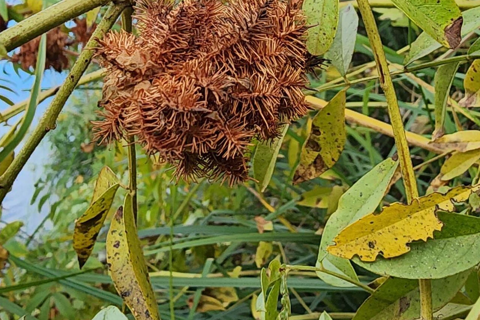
Estimate depth: the dark brown dried bur @ x=205, y=78. (Unit: cm) Leave out the unit.

18.6

Need depth of the green plant stem @ x=398, y=140 from the camera. (Unit: cm) Leave out the unit.

19.9

Let me know the depth of the yellow leaf @ x=134, y=276. (Unit: cm) Leave out the unit.

20.0

